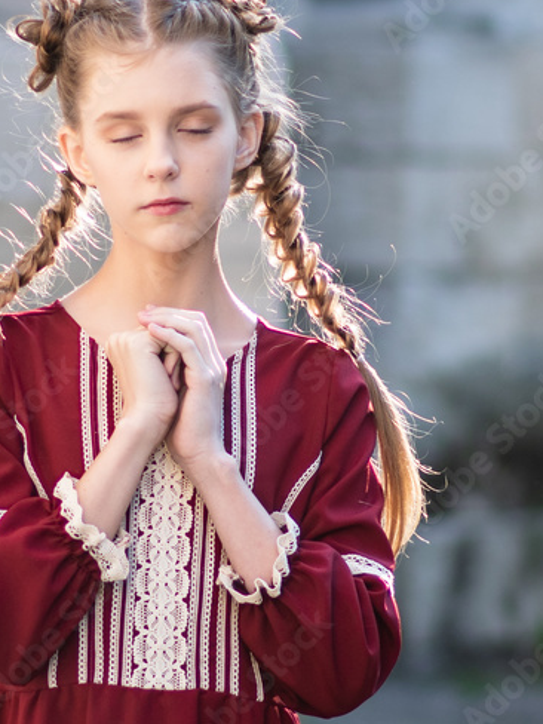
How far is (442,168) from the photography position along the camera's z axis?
41.4 ft

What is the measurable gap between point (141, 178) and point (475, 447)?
9054mm

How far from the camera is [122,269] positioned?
4.15 metres

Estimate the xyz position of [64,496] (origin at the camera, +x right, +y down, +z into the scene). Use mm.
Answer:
(-236, 153, 3899)

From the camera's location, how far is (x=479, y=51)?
1268 centimetres

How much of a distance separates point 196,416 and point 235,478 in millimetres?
83

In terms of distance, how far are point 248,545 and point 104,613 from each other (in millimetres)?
251

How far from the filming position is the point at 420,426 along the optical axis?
41.1 feet

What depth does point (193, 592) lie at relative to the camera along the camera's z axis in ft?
13.3

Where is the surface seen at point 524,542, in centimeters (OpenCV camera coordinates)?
(96, 68, 1300)

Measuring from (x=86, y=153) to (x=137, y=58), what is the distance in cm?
18

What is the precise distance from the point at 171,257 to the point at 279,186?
0.94 feet

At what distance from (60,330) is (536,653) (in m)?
9.01

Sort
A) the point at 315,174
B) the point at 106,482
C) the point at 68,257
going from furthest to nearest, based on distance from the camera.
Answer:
the point at 315,174
the point at 68,257
the point at 106,482

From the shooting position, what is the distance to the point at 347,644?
3846 millimetres

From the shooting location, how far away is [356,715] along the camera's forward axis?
11.9 m

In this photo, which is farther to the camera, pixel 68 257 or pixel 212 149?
pixel 68 257

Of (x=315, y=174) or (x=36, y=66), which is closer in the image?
(x=36, y=66)

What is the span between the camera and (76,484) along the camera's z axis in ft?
12.9

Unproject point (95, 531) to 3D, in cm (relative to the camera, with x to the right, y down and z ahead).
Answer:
(-20, 19, 383)

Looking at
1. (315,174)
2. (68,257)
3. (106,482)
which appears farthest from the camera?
(315,174)

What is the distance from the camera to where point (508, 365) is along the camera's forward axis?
42.5 feet
